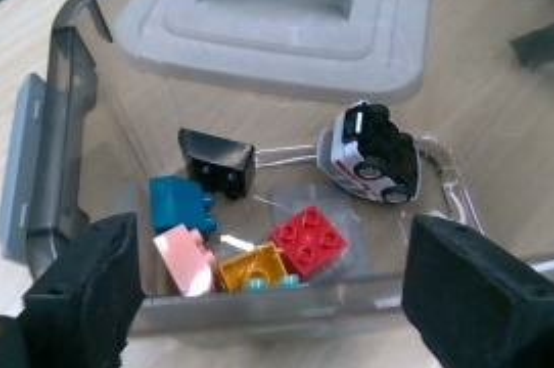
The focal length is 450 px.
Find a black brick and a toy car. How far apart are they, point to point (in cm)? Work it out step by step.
Black brick: pixel (217, 162), depth ≈ 26.1 cm
Toy car: pixel (368, 154), depth ≈ 23.9 cm
Gap in the image plane ≈ 8.2 cm
Depth gap = 26.1 − 23.9 = 2.2 cm
Distance = √(gap in the image plane² + depth gap²) = √(8.2² + 2.2²) = 8.5 cm
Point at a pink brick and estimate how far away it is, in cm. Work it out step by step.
Pixel: (182, 260)
Edge pixels: (168, 271), (210, 250)
Apparent size = √((210 − 168)² + (271 − 250)²) = 47 px
Actual size ≈ 2.5 cm
Distance = focal length × actual size ÷ apparent size = 450 × 2.5 ÷ 47 = 23.9 cm
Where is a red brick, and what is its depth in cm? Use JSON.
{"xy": [307, 240], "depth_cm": 24.9}
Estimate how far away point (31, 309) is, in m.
0.070
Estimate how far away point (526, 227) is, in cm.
27.2
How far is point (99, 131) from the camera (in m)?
0.194
